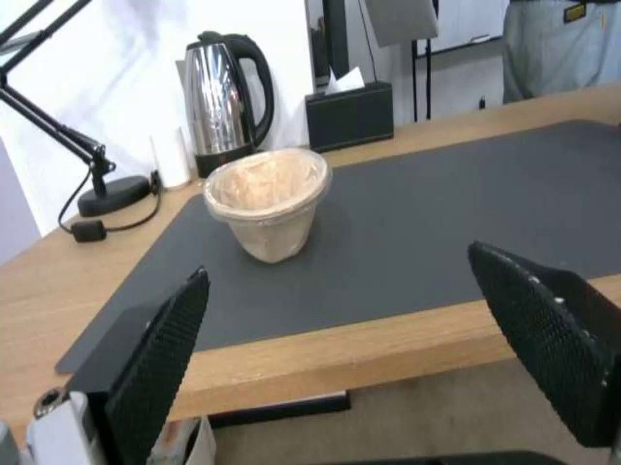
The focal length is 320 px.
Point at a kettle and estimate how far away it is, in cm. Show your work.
Pixel: (227, 134)
Edge pixels: (185, 107), (273, 96)
Span in the image = √((273 - 185)² + (107 - 96)²) = 89 px
Physical span ≈ 20.0 cm
Depth = focal length × physical span / span in the image = 320 × 20.0 / 89 = 71.9 cm
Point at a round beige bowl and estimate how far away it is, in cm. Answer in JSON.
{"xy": [266, 192], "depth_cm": 45.1}
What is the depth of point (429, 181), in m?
0.470
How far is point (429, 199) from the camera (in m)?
0.419
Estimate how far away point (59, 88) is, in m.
0.810
